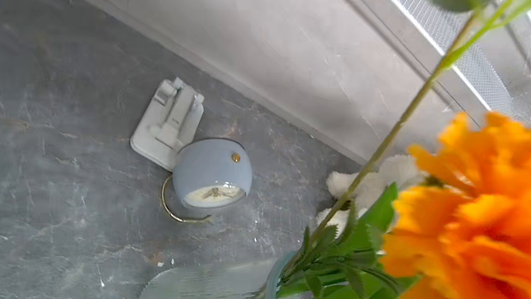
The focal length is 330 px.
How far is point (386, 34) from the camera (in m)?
0.49
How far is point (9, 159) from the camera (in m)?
0.30
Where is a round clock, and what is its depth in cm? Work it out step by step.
Location: (212, 172)
Edges: (172, 183), (250, 164)
Apparent size = sqrt((250 - 172)**2 + (183 - 164)**2) = 80 px
Real size ~ 8.5 cm
Distance = focal length * real size / apparent size = 330 * 8.5 / 80 = 35.1 cm
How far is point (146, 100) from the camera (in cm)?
41.5
